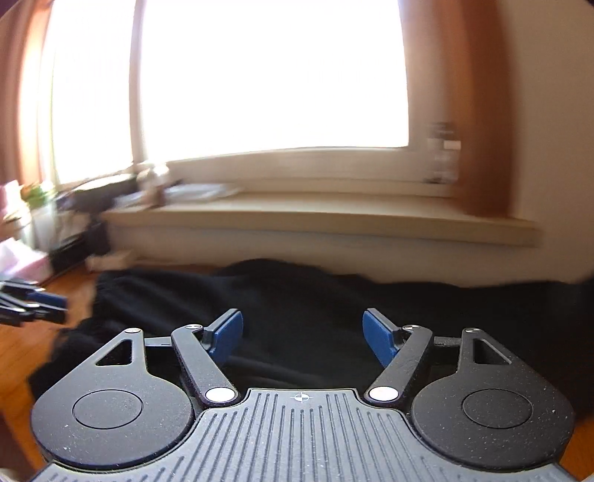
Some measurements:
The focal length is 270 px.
Pixel (407,225) and the black garment at pixel (297,297) are 17 centimetres apart.
From where the picture was taken, the black garment at pixel (297,297) is about 32 centimetres away.
Between pixel (292,218) and pixel (387,271), the distance is 16 centimetres.
Of pixel (82,199) and pixel (305,11), the lower depth value goes to pixel (305,11).
Of pixel (387,271) and pixel (407,225), the camera is farther from pixel (387,271).
